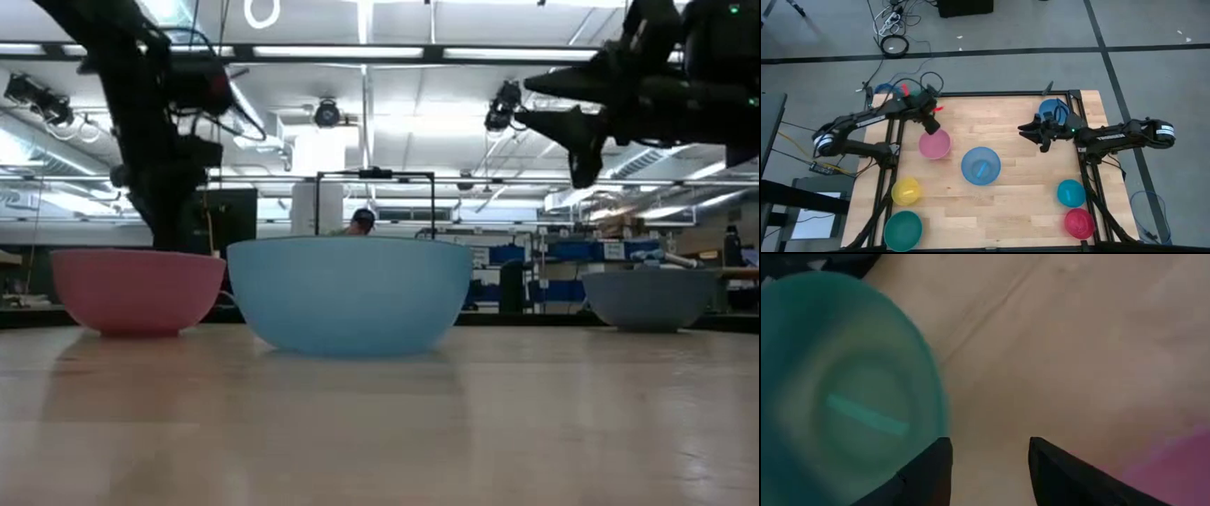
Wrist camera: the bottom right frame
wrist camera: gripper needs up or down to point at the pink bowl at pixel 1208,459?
down
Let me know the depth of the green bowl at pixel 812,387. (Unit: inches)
8.5
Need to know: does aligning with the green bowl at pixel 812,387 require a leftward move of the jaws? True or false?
True
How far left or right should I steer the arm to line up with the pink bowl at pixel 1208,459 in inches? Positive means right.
+5.3
